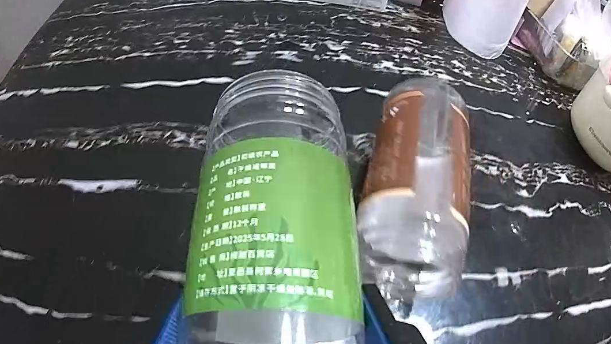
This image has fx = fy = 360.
1. To tow the brown label at column 396, row 146 farther from the green label at column 275, row 226, which way should the robot drag it, right or left?
1. right 2. left
1
2. Suppose you list the objects from nearest to farthest relative to the camera. Is the green label at column 275, row 226 listed later than the brown label at column 396, row 146?
1. yes 2. no
2
3. Leaving out the nearer of the green label at column 275, row 226 and the brown label at column 396, row 146 to the camera, is the green label at column 275, row 226 the one left?
1. no 2. yes
1
4. To guard the brown label at column 396, row 146 against a sideways collision with the green label at column 275, row 226, on which side of the brown label at column 396, row 146 should a bumper go, right or left?
1. left 2. right
1
